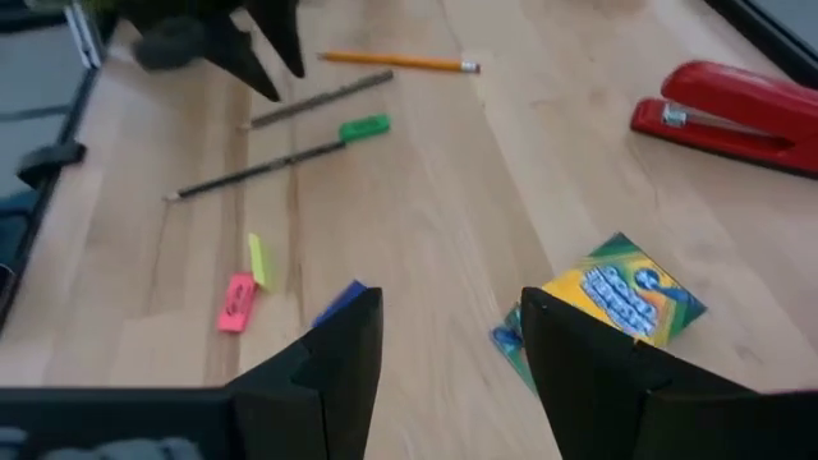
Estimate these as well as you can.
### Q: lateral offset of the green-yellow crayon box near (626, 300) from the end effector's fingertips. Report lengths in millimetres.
Right 129 millimetres

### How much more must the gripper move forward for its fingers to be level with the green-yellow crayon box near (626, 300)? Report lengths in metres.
~0.140 metres

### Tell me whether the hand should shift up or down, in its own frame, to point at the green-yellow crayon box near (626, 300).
Down

